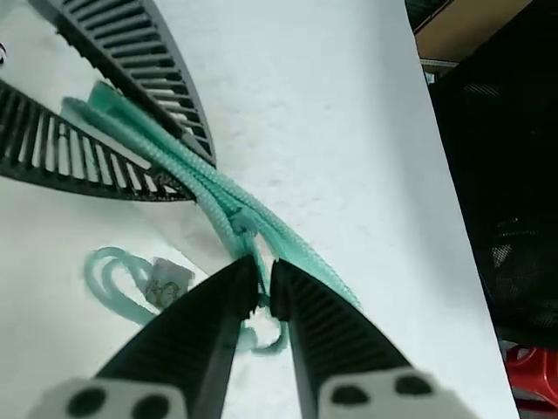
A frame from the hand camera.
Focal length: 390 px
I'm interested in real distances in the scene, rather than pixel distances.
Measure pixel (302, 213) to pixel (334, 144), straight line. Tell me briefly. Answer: About 9.9 cm, straight-line.
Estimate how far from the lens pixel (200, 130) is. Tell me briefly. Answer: That's 13.9 cm.
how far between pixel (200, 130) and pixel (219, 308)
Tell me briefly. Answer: That's roughly 6.4 cm.
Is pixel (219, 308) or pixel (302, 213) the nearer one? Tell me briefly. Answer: Pixel (219, 308) is nearer.
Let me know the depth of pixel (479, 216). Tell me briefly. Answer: It's about 58.6 cm away.
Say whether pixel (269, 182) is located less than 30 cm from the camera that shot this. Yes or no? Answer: no
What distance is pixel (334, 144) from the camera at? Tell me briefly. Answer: Pixel (334, 144) sits about 46.2 cm away.
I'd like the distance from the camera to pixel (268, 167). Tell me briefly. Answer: Around 41.2 cm.
